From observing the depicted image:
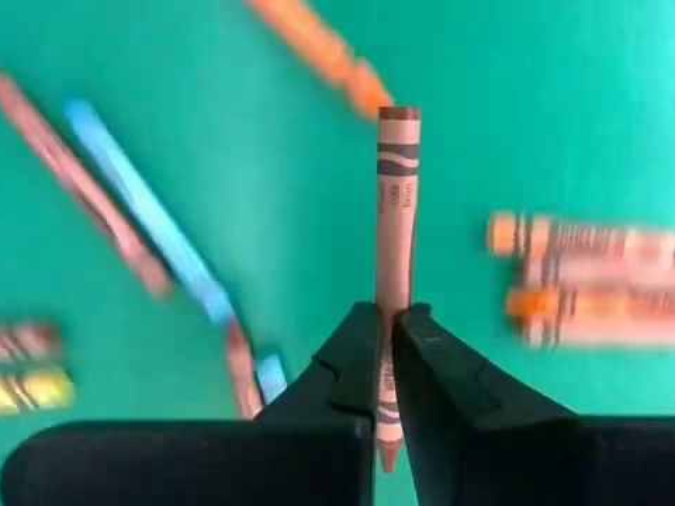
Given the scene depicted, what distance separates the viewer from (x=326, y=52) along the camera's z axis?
0.16 metres

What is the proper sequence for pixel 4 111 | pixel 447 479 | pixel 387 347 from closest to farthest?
pixel 447 479 → pixel 387 347 → pixel 4 111

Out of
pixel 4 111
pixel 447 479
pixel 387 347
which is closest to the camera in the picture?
pixel 447 479

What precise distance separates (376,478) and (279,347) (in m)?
0.06

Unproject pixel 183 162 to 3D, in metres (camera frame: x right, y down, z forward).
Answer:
(-0.054, -0.032, 0.161)

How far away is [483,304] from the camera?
167mm

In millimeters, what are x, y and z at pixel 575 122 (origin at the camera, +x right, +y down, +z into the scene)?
(90, -49, 168)

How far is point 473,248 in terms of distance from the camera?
0.17m

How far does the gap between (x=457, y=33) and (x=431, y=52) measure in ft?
0.04

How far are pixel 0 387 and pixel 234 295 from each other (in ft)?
0.27

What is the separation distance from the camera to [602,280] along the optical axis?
0.16 meters

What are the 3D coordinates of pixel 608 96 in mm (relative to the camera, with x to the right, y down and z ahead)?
(103, -59, 168)

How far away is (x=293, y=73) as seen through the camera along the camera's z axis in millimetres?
163

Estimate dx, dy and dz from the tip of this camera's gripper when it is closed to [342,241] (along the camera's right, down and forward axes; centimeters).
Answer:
(-1.2, -2.2, 5.5)

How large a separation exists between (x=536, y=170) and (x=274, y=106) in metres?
0.10

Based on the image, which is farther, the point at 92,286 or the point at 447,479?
the point at 92,286

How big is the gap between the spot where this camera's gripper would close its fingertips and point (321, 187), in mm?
71

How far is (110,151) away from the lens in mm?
155

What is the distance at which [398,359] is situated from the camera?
0.09 meters

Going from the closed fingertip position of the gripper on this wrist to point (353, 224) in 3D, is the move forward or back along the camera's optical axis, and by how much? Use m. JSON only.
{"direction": "forward", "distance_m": 0.055}

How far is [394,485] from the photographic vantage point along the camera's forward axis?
6.55 inches

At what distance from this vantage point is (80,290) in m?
0.16

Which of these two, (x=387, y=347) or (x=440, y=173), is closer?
(x=387, y=347)

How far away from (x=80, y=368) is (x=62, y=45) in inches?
4.41

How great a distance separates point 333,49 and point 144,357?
127 millimetres

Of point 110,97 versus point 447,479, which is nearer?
point 447,479

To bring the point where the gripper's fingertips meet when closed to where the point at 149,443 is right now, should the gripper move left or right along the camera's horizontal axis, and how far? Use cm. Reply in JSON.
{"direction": "left", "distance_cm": 2.7}
